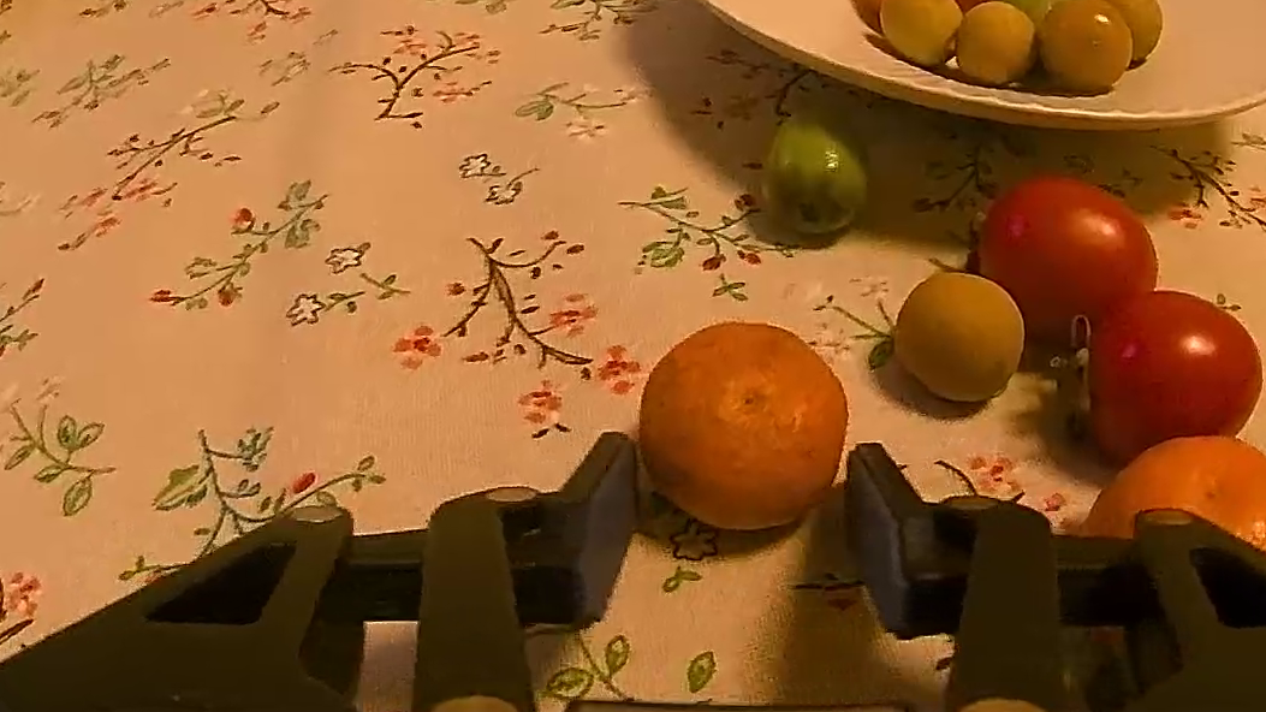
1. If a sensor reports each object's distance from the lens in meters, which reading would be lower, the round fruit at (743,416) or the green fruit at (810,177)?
the round fruit
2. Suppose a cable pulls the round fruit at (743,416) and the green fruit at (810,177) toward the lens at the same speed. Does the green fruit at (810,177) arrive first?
no
